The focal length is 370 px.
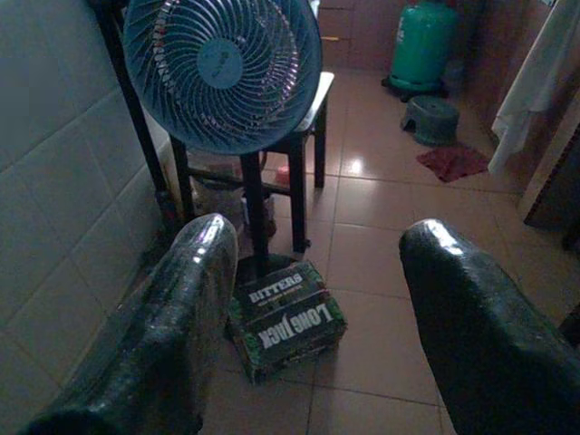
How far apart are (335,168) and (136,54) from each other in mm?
945

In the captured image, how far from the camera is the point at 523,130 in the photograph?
3.663 feet

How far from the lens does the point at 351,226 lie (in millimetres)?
1098

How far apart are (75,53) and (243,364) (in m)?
0.712

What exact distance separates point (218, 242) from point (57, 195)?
743 millimetres

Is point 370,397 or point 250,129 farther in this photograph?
point 370,397

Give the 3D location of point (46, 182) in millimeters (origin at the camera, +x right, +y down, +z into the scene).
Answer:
(-446, -57, 664)

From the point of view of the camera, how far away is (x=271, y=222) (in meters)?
1.052

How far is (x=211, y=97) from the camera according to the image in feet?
1.494

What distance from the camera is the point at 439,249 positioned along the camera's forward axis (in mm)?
80

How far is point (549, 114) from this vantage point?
106.0 cm

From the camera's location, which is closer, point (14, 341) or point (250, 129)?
point (250, 129)

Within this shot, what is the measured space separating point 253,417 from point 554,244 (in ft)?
3.030

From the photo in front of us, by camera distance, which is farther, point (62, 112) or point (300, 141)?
point (300, 141)

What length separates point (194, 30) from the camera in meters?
0.424

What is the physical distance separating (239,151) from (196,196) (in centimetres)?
61.9

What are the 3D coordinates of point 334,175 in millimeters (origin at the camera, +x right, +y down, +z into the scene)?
(158, -135, 1284)

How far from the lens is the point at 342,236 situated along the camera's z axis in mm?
1069

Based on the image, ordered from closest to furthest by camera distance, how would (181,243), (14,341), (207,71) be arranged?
(181,243) → (207,71) → (14,341)

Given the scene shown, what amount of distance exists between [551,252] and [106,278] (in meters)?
1.159

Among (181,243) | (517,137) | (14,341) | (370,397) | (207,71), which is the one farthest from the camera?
(517,137)

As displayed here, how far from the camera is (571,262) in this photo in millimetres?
966

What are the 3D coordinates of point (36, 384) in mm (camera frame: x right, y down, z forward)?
(-479, 323, 687)
